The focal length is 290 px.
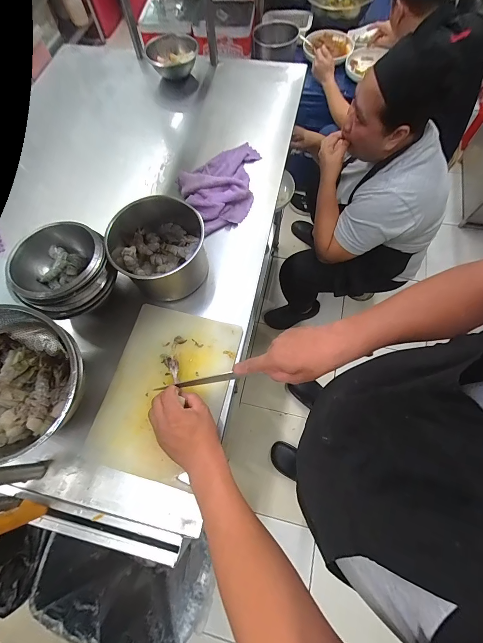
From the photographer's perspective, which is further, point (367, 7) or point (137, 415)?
point (367, 7)

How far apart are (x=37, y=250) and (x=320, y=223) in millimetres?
732

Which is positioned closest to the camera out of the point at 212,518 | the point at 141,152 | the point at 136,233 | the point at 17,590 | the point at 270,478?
the point at 212,518

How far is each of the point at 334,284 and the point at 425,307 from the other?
2.437ft

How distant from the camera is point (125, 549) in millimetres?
444

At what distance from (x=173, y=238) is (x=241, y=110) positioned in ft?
1.727

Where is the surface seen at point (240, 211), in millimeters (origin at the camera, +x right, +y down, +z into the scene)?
(-2, -249, 655)

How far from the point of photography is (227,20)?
3.590ft

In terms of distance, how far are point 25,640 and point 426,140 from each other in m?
2.057

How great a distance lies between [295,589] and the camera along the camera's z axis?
29.9 cm

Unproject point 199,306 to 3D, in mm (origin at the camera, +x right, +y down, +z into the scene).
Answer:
(-86, -31, 588)

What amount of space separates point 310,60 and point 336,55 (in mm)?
118

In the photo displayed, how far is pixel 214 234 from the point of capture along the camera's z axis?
64.1 centimetres

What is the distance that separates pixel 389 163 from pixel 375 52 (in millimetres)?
864

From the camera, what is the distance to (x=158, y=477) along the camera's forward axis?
47.0 cm

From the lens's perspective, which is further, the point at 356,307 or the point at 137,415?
the point at 356,307

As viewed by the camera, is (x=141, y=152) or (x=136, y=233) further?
(x=141, y=152)

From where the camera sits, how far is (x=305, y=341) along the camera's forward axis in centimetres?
40.7

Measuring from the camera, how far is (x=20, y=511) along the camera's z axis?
0.442 m

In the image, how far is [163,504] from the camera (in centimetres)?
46.1

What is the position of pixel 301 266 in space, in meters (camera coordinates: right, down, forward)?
(0.224, -0.206, 1.081)

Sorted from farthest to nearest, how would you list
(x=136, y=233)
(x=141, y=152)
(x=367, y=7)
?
(x=367, y=7)
(x=141, y=152)
(x=136, y=233)

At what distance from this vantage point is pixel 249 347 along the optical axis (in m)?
1.197
